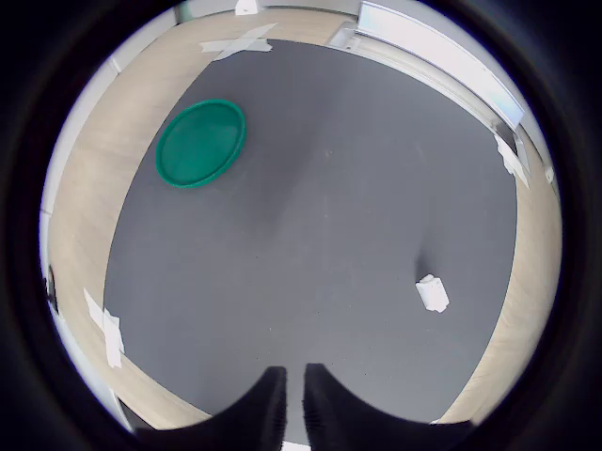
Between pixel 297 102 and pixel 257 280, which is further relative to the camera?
pixel 297 102

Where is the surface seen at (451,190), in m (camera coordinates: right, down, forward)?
(0.125, -0.036, 0.189)

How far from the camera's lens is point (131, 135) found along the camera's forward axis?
0.665 feet

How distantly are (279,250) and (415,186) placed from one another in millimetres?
114

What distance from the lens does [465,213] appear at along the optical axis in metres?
0.186

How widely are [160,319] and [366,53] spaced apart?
0.360 metres

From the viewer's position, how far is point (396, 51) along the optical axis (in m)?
0.242

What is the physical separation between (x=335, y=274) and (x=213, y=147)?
0.448 feet

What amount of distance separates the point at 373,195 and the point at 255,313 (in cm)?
11.9

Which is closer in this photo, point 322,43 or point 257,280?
point 257,280

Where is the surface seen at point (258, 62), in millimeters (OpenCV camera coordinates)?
(-47, -178, 211)

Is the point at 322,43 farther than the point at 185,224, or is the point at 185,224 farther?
the point at 322,43

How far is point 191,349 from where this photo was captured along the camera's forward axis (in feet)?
0.560

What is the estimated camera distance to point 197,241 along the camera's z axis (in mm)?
184

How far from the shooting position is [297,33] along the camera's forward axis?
22.3 cm

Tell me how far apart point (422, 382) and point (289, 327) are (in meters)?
0.132

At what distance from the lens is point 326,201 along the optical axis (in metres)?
0.187

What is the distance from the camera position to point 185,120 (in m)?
0.199

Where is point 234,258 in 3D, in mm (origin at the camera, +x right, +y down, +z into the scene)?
(-48, 18, 182)

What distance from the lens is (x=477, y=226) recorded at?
18.4 centimetres

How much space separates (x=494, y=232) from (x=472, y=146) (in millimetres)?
91
